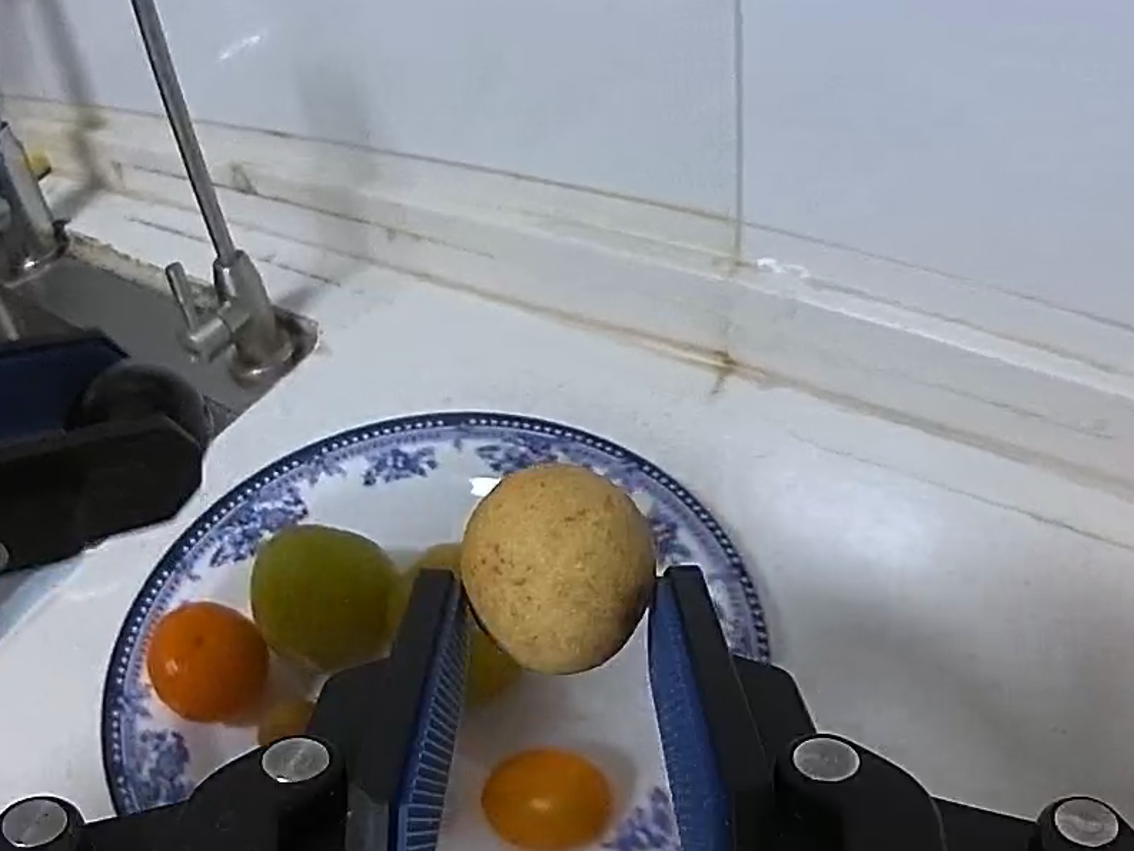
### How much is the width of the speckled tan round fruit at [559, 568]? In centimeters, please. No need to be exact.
3 cm

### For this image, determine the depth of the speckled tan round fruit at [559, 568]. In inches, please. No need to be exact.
4 in

